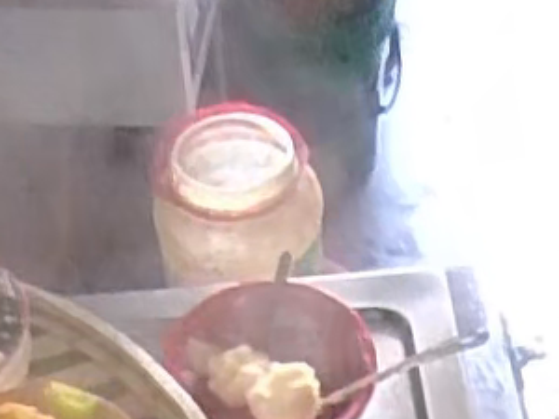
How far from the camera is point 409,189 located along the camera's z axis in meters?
2.083

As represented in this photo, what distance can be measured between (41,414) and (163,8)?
2.499 feet

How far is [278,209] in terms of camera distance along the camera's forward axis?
1216 mm

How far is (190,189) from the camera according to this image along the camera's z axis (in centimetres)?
118.2

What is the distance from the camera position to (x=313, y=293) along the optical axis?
3.186 feet

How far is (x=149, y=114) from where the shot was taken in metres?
1.426

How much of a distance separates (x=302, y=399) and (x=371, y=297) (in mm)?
153

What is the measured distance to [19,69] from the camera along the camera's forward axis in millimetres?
1302

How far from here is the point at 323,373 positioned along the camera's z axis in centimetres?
96.5

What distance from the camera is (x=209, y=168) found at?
1.294 meters

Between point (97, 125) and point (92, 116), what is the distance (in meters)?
0.020

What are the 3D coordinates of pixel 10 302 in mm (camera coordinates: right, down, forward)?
(-165, 57, 686)

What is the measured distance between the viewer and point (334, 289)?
101.3cm

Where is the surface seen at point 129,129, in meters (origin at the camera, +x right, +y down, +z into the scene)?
(-0.192, -0.102, 1.435)

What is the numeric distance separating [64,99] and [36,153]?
4.41 inches

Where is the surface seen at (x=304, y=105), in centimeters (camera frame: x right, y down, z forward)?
(4.2, -17.9, 193.7)
